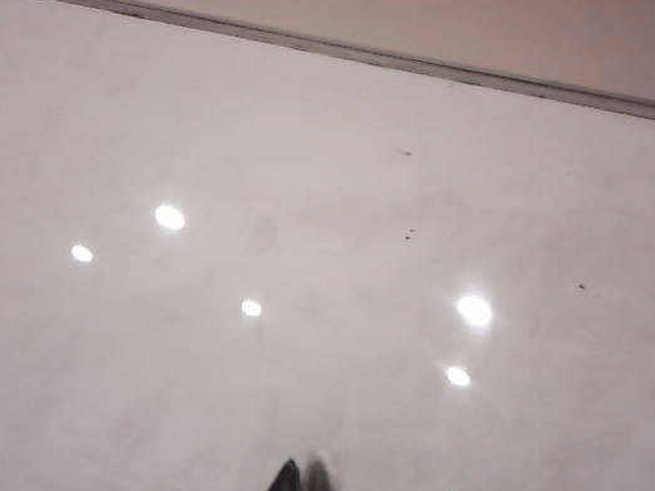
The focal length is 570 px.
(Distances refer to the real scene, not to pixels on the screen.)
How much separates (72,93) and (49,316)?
22.5 cm

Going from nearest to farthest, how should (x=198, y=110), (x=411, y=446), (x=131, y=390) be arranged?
(x=411, y=446), (x=131, y=390), (x=198, y=110)

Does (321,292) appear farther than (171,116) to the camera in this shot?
No

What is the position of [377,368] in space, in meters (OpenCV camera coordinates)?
(0.035, 0.088, 0.406)

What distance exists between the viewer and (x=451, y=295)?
0.42 m

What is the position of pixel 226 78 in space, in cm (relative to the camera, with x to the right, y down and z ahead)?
(-9.4, -15.6, 54.2)

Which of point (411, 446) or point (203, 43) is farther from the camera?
point (203, 43)

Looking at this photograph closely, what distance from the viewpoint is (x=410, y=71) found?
0.51 metres

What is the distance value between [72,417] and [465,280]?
307 mm

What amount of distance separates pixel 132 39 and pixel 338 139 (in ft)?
0.81

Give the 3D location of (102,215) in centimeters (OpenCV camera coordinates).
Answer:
(-19.2, -2.5, 49.9)

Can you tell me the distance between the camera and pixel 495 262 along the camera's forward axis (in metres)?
0.42

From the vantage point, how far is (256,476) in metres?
0.39

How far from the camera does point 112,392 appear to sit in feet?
1.42

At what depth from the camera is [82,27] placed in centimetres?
60.2

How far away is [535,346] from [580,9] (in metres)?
0.31

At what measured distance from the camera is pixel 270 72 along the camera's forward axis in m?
0.54

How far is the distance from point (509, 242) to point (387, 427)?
164mm

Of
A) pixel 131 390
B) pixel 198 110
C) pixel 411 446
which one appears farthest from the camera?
pixel 198 110

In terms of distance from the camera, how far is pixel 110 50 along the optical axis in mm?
581

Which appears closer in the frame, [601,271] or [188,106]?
[601,271]

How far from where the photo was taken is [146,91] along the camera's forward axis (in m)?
0.55

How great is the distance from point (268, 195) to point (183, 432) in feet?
0.64
